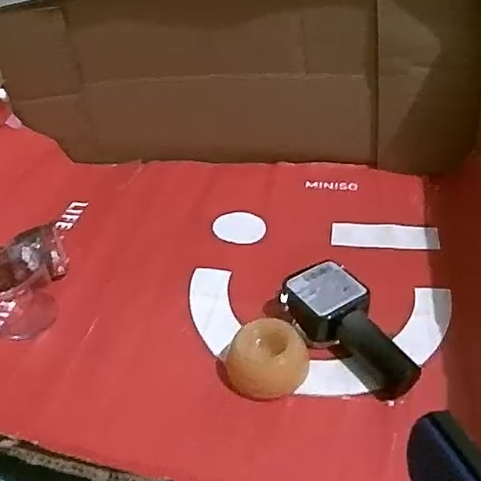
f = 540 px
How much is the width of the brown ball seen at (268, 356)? Approx. 3.6 centimetres
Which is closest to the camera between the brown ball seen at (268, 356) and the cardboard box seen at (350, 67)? The brown ball
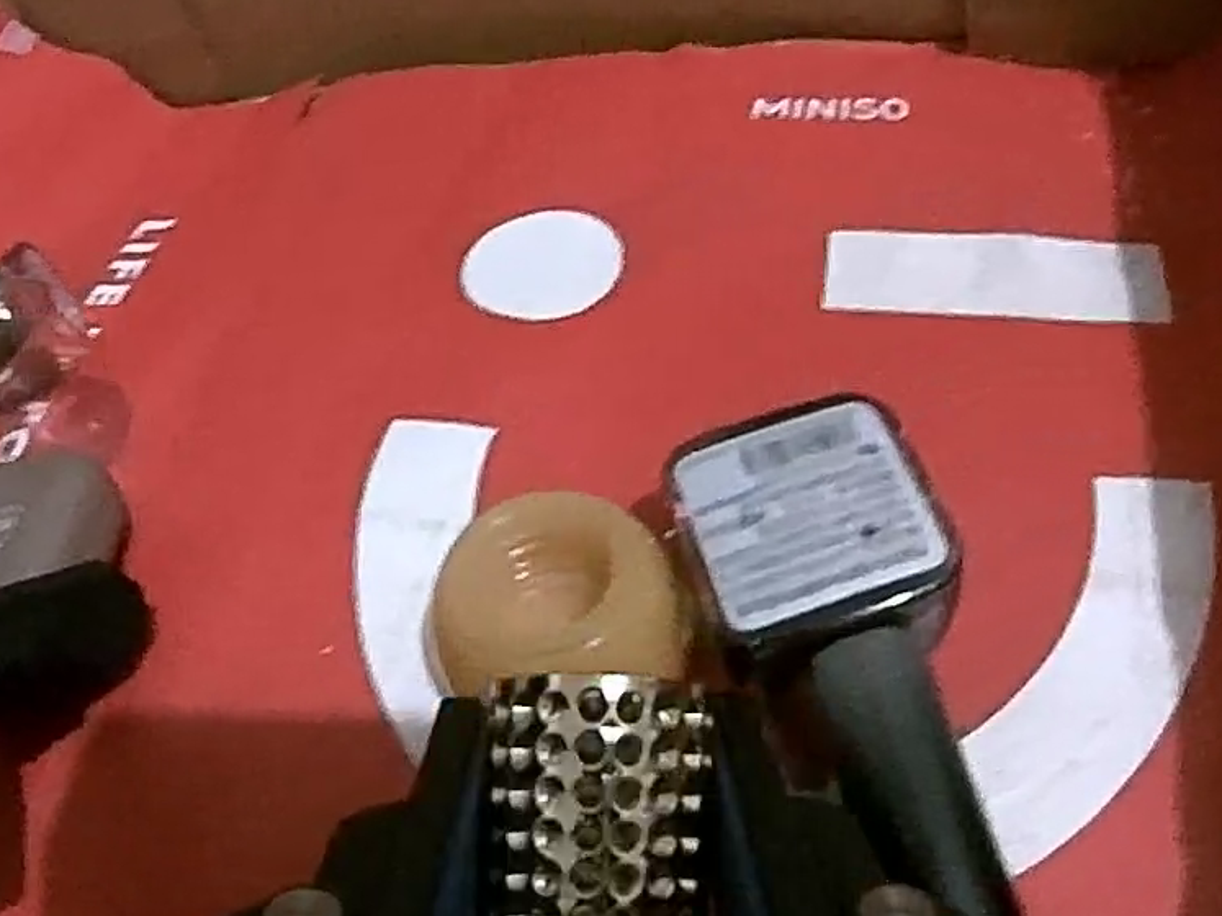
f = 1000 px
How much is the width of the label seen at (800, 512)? Approx. 3.0 centimetres
